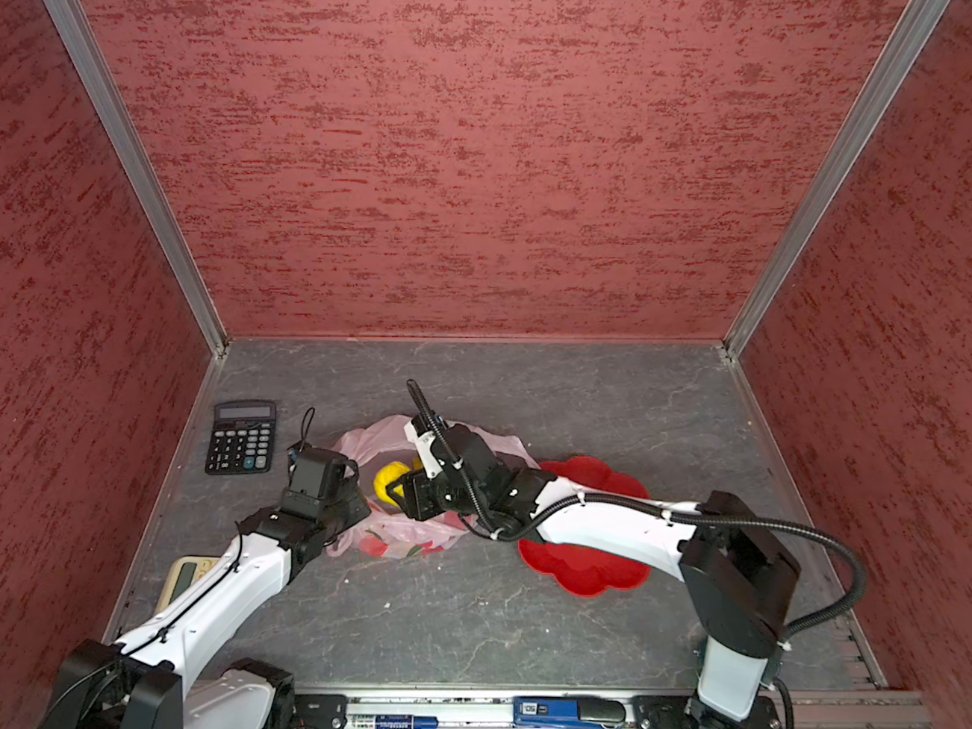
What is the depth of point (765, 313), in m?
1.173
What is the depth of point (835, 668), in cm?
82.0
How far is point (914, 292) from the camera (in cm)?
79.0
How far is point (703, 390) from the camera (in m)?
1.162
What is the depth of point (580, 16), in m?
0.767
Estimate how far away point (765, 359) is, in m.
1.174
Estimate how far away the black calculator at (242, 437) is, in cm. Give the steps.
Real size ≈ 12.9 cm
Endpoints: (208, 437), (275, 437)
Size in pixels = 275 - 208 = 67 px
Focal length ≈ 540 px
Distance = focal length · real size / size in pixels = 540 · 12.9 / 67 = 104.0 cm
